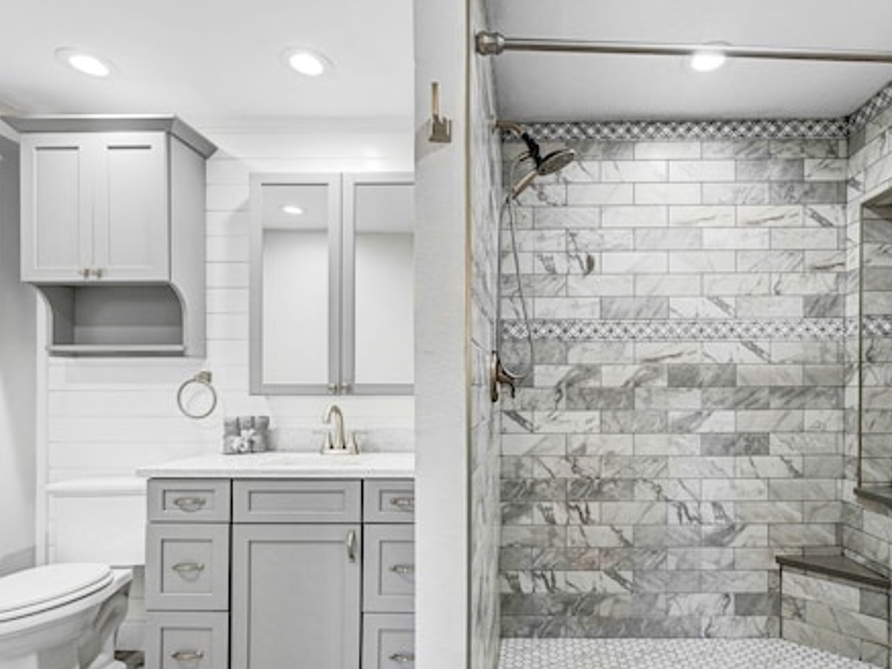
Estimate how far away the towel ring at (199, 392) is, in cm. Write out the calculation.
Endpoints: (199, 371), (199, 420)
Actual size ~ 24.0 cm
Size in pixels = 420 - 371 = 49 px
Focal length ~ 600 px
Distance = focal length * actual size / size in pixels = 600 * 24.0 / 49 = 293.9 cm
